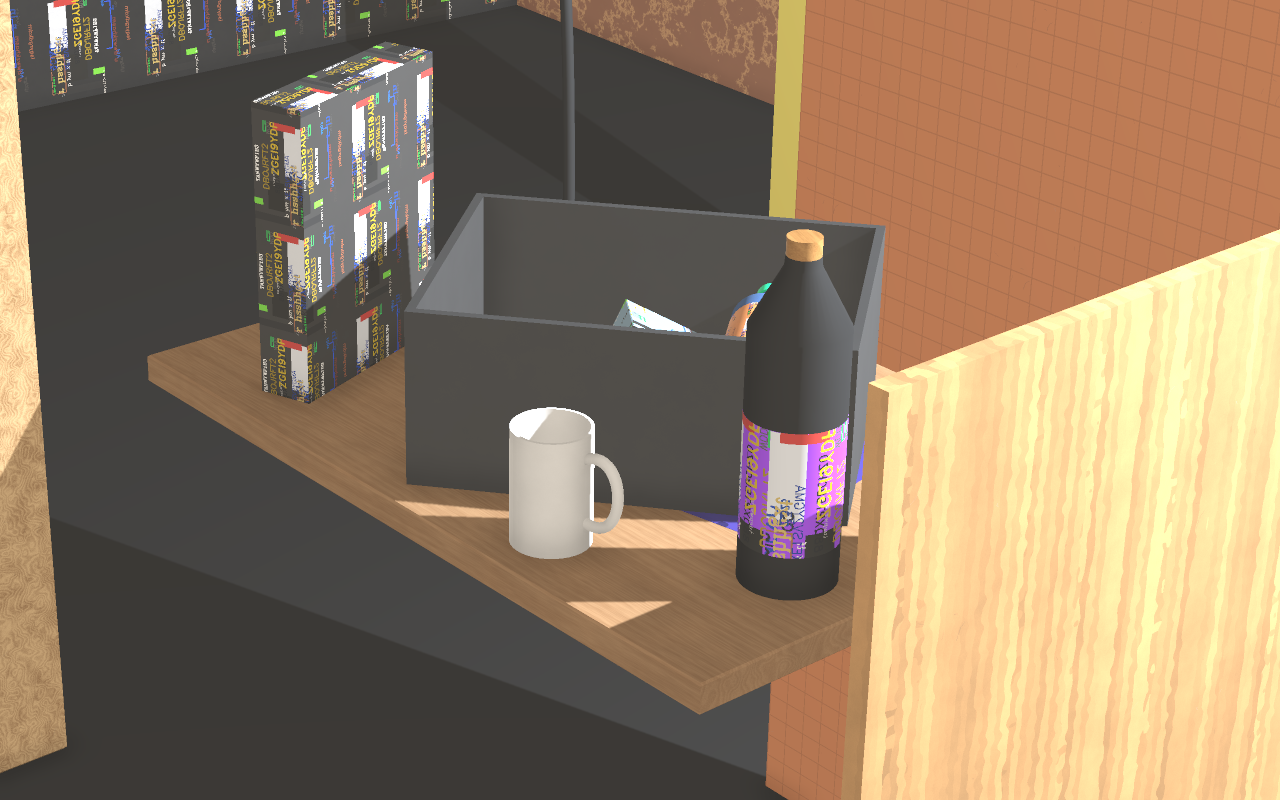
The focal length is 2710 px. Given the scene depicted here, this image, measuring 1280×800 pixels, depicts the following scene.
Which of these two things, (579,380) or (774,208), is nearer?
(579,380)

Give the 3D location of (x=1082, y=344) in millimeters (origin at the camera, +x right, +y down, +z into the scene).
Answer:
(329, -41, 2011)

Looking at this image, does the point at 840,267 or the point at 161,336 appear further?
the point at 161,336

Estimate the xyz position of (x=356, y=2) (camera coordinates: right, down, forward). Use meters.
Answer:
(-0.682, -0.956, 6.514)

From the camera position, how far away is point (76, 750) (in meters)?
3.670

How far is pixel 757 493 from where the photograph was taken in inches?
88.30

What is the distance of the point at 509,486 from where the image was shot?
7.650ft

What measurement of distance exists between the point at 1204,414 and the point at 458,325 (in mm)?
651

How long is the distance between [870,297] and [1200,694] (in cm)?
45.6

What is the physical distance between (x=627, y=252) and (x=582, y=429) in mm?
344

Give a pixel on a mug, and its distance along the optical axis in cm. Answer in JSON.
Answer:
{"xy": [556, 483], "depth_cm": 229.7}

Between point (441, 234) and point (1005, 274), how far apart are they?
8.222 feet

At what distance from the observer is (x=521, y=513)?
7.611ft

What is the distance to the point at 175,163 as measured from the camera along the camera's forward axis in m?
5.742

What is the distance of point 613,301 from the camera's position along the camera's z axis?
8.731 feet

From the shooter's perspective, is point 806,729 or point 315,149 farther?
point 806,729

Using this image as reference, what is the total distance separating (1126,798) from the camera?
2276 millimetres

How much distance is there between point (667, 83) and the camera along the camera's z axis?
6303 mm
